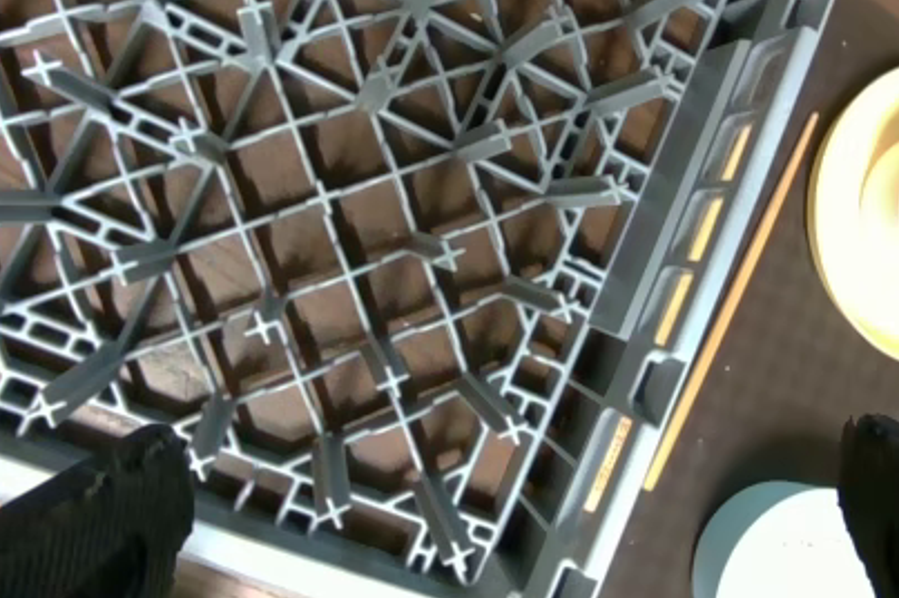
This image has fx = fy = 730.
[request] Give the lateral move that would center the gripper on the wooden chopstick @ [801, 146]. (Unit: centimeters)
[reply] right 17.5
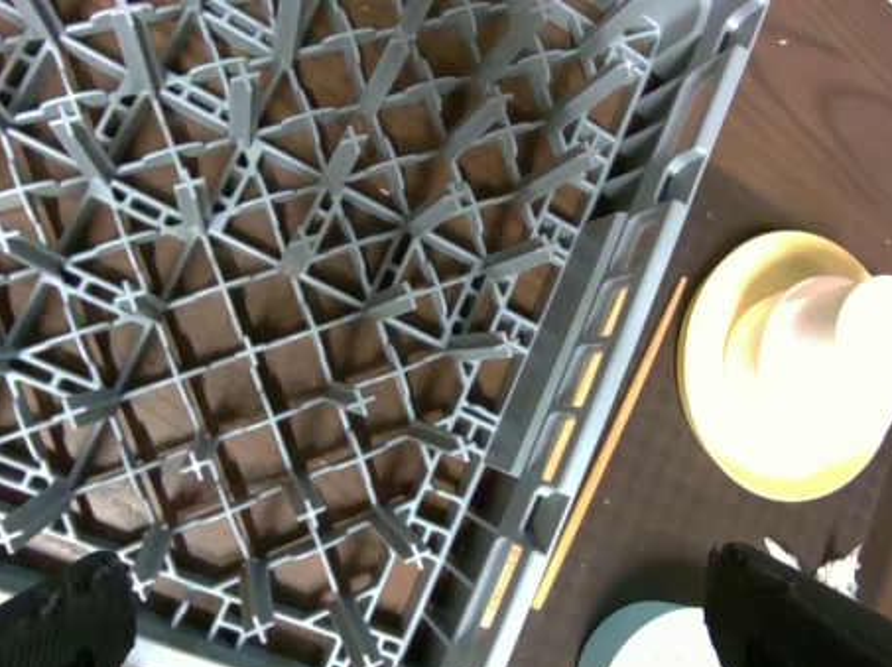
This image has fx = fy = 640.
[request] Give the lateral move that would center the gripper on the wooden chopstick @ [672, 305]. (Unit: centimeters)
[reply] right 17.5
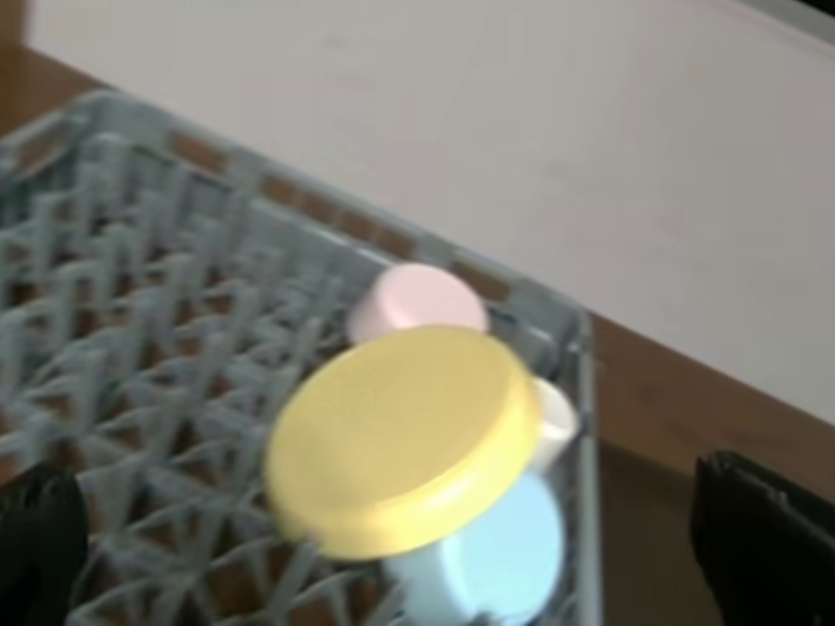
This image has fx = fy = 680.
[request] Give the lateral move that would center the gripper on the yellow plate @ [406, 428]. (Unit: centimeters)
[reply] right 1.5
